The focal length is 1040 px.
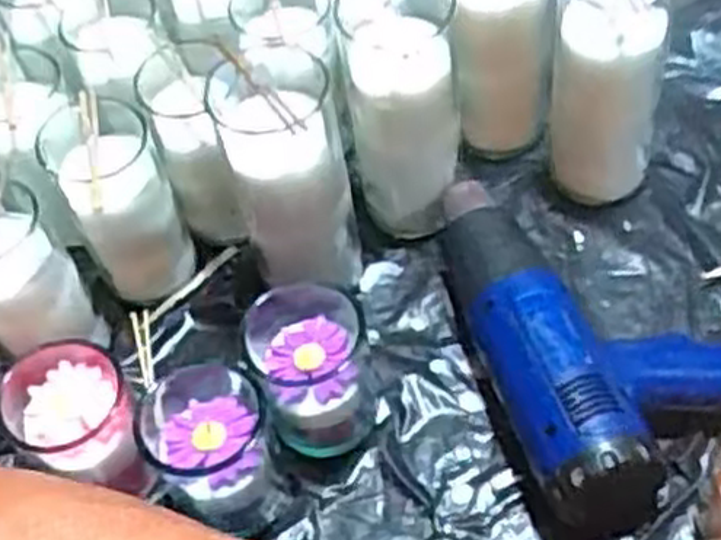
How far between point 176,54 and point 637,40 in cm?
28.5

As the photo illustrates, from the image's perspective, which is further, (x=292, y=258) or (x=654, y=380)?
(x=292, y=258)

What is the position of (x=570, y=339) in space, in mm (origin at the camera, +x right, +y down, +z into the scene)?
(123, 41, 607)

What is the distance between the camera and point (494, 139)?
77.2 centimetres

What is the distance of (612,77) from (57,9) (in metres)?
0.368

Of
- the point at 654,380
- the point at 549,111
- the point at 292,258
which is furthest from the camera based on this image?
the point at 549,111

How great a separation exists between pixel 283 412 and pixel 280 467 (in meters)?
0.043

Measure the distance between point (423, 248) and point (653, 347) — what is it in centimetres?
18.3

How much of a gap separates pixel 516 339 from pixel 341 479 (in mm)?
137

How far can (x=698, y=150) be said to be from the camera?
764 mm

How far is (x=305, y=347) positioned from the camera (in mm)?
607

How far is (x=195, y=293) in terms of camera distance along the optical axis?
0.721m

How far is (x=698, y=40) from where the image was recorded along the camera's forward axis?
0.822 metres

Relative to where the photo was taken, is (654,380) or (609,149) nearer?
(654,380)

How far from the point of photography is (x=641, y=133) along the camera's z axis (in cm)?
70.1

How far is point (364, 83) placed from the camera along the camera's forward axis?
0.641 meters

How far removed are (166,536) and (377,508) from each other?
311mm

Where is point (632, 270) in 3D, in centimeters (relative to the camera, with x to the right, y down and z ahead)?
(18.6, 0.0, 70.5)

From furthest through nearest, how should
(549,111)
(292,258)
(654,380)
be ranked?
(549,111) → (292,258) → (654,380)

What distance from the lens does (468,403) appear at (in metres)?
0.651

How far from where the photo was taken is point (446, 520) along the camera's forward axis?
1.986ft

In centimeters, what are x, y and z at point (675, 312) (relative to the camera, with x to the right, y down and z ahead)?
(21.2, 2.9, 69.2)

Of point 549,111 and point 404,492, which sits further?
point 549,111
